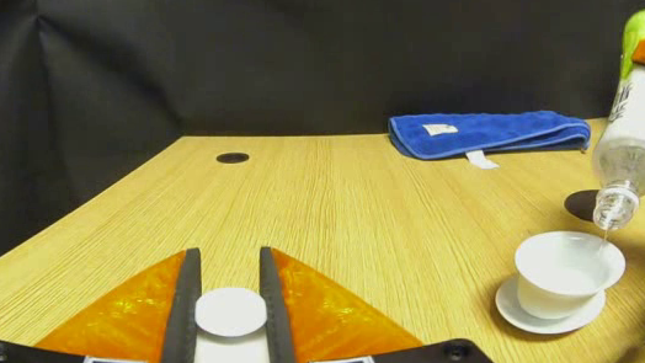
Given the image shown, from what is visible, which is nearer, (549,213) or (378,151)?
(549,213)

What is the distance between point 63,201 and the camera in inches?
26.31

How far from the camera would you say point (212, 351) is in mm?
104

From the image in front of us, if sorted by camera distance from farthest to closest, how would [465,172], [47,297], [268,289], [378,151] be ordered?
[378,151] → [465,172] → [47,297] → [268,289]

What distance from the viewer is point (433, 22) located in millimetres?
638

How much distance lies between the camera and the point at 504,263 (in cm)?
35.4

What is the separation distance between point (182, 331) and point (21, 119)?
0.646 metres

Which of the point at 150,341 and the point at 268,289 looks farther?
the point at 268,289

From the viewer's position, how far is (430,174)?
0.593 metres

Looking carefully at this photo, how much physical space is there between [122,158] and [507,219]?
2.249ft

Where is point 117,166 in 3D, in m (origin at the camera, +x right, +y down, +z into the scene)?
(-0.408, -0.019, 0.719)

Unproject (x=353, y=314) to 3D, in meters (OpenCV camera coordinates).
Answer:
(0.012, 0.047, 0.117)

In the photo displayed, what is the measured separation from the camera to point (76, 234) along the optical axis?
38.2 cm

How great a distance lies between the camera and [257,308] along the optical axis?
0.119 meters

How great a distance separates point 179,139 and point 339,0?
0.446 metres

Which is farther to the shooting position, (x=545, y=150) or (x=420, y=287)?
(x=545, y=150)

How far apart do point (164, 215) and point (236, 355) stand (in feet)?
1.279

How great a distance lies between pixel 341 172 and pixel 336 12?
31.4 centimetres

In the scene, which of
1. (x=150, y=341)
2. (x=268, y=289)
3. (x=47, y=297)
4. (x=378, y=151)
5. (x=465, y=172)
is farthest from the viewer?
(x=378, y=151)

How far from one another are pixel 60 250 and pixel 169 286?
1.031 feet

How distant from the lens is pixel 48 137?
0.606 meters

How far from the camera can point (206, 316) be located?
0.113 meters

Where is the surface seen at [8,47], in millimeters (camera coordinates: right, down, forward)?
(-507, -223, 453)
